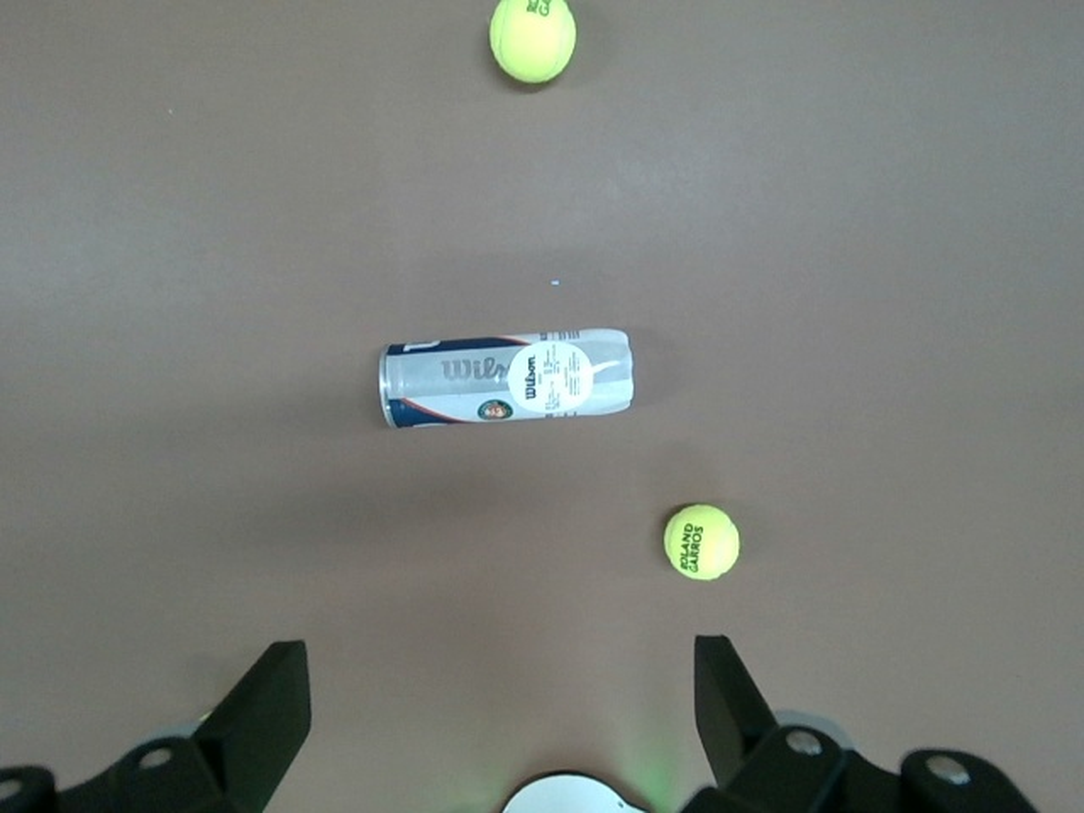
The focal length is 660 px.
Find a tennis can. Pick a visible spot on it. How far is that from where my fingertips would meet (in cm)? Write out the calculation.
Where the fingertips would meet: at (502, 647), depth ≈ 16.4 cm
Tennis can: at (505, 378), depth ≈ 54.6 cm
Forward = object depth − fingertip depth = 54.6 − 16.4 = 38.2 cm
Right of the fingertips ≈ -2.3 cm
Down from the fingertips ≈ -8.5 cm
Distance = √(forward² + right² + down²) = √(38.2² + (-2.3)² + (-8.5)²) = 39.2 cm
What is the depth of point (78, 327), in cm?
60.7
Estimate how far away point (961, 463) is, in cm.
63.3
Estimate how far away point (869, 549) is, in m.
0.652
